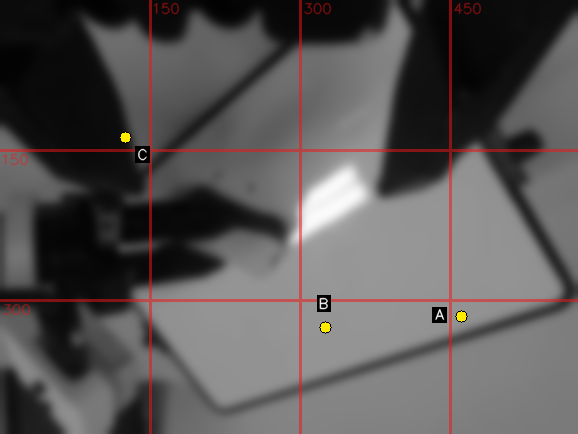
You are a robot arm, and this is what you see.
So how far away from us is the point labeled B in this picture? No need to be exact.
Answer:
241 millimetres
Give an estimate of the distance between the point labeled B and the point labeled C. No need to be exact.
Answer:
189 millimetres
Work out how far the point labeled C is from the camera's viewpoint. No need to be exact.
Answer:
94 millimetres
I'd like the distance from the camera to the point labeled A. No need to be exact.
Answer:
208 millimetres
